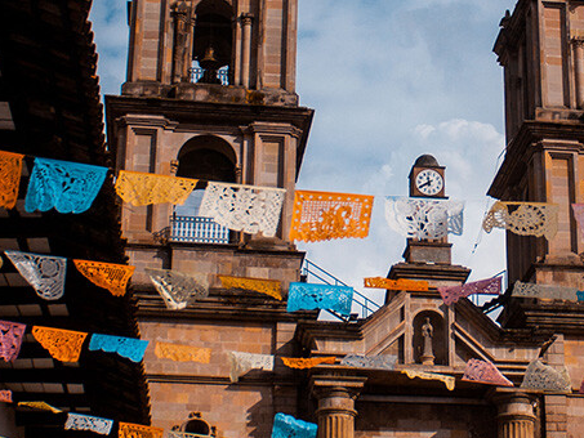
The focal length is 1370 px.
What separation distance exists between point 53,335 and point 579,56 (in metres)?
19.8

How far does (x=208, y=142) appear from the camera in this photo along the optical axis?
3014 cm

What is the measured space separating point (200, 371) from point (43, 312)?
36.9 feet

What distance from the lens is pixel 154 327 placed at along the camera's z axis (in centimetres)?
2756

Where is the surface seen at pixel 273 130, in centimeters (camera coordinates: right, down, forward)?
(-39, -191, 2984)

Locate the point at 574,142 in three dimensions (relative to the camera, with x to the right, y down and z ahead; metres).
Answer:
(6.28, -1.70, 30.14)

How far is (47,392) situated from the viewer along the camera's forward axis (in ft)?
61.8

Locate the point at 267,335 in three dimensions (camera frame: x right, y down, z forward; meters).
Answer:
(-0.48, 2.33, 27.78)

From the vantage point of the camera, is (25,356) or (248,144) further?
(248,144)

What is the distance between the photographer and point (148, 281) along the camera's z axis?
2784 cm

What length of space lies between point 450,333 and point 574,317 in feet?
8.83

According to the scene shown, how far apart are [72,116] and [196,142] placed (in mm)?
18305

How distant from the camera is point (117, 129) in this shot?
3005cm

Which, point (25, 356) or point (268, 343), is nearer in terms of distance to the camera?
point (25, 356)

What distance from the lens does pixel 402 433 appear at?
27.3 meters

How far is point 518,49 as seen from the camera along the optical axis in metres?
34.2

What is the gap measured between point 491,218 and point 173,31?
17212mm

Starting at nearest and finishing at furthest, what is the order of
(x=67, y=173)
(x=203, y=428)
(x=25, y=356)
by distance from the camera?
(x=67, y=173)
(x=25, y=356)
(x=203, y=428)

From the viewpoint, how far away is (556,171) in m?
29.9

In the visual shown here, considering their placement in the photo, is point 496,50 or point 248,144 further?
point 496,50

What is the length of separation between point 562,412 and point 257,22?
36.6 feet

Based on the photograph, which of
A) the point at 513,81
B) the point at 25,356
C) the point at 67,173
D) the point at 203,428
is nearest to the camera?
the point at 67,173

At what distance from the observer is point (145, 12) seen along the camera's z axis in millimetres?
31236
